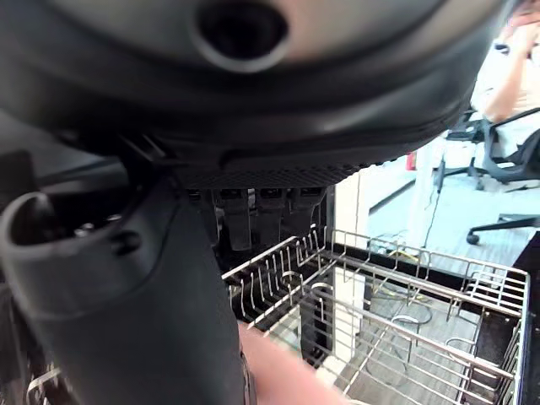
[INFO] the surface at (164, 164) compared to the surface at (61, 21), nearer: The surface at (61, 21)
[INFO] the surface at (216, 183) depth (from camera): 7.4 centimetres
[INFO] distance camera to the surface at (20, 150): 4.8 centimetres
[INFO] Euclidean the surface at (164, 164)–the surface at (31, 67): 2.7 centimetres
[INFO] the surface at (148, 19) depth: 3.8 centimetres
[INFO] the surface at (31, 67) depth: 4.1 centimetres
